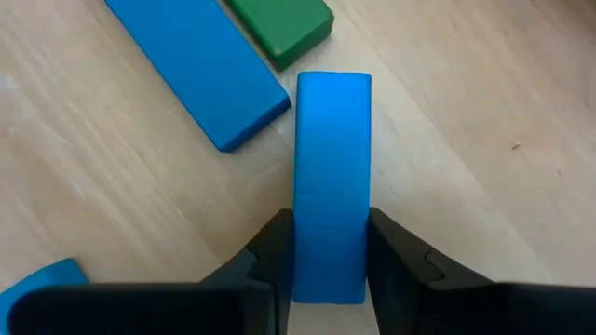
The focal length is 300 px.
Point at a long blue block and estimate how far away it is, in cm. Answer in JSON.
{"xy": [220, 79], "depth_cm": 9.2}
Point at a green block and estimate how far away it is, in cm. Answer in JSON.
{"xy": [289, 24], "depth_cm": 9.3}
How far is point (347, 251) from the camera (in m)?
0.091
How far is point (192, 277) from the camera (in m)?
0.108
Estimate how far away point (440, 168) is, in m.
0.104
